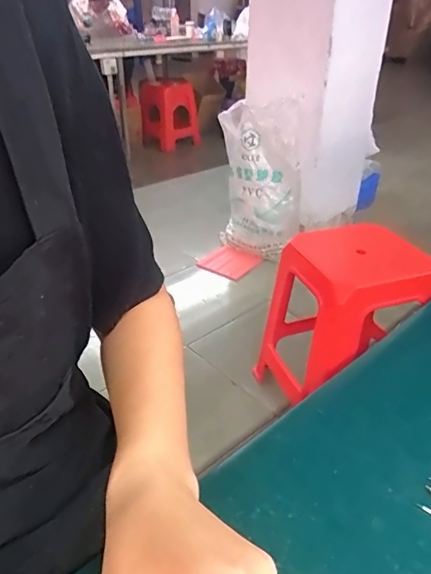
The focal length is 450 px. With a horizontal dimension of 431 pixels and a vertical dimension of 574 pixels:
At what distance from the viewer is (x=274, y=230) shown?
5.977 feet

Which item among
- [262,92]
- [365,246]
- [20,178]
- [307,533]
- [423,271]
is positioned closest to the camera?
[20,178]

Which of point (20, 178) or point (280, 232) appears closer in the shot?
point (20, 178)

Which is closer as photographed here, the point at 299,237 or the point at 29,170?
the point at 29,170

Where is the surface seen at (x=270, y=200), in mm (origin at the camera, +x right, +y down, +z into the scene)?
(218, -346, 1791)

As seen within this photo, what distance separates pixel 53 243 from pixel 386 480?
0.24 metres

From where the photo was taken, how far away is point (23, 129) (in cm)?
21.7

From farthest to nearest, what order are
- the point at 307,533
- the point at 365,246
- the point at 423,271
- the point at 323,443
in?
the point at 365,246 > the point at 423,271 > the point at 323,443 > the point at 307,533

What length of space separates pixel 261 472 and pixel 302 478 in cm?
2.6

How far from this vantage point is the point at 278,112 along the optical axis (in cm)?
166.0

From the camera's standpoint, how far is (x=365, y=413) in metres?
0.32

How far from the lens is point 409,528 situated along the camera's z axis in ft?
0.83

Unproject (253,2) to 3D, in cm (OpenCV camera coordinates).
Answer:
(14.5, -108.4, 171.1)

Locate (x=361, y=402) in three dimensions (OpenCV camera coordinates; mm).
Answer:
(109, 86, 334)

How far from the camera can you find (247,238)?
1.90 m

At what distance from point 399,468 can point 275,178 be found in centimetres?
157.6

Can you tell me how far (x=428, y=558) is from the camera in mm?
239

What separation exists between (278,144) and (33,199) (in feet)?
5.28

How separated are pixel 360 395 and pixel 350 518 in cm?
10.2

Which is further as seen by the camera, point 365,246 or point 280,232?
point 280,232

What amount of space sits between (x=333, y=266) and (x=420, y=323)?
0.58 m

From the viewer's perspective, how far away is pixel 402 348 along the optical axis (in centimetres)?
38.8

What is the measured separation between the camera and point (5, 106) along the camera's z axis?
0.686 feet
